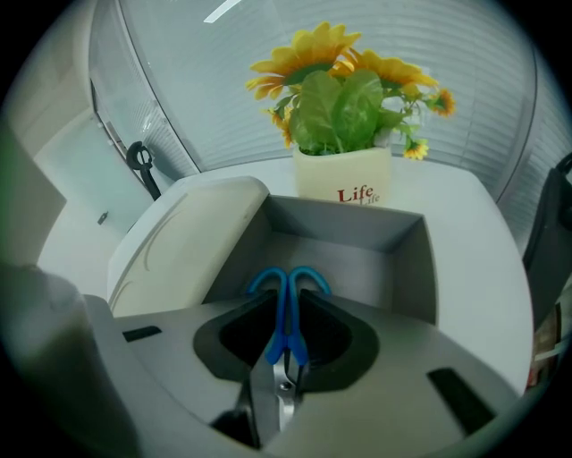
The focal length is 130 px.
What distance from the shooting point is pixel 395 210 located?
0.263 feet

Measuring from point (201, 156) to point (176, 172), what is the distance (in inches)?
13.58

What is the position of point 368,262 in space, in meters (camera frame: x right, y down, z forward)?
(0.077, 0.034, 0.114)

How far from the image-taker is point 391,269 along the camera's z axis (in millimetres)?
103

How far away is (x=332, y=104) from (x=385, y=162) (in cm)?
7.8

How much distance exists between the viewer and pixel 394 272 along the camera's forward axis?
9.8 centimetres

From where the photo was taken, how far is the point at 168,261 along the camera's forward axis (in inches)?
3.56

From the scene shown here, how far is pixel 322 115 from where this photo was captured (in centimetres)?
8.7

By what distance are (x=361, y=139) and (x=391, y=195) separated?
10.4 cm

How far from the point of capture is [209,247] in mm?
87

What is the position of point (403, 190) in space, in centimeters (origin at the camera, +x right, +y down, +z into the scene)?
(16.8, -5.2, 15.7)

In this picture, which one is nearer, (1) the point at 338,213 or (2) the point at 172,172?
(1) the point at 338,213

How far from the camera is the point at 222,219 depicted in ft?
0.331

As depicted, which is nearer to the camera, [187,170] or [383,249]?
[383,249]

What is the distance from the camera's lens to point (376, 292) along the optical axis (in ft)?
0.317

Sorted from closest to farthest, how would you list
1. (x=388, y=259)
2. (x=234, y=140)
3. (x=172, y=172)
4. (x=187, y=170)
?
1. (x=388, y=259)
2. (x=234, y=140)
3. (x=187, y=170)
4. (x=172, y=172)

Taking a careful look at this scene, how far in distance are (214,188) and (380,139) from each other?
17.6 centimetres

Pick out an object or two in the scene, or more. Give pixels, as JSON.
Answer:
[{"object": "scissors", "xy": [286, 313]}]
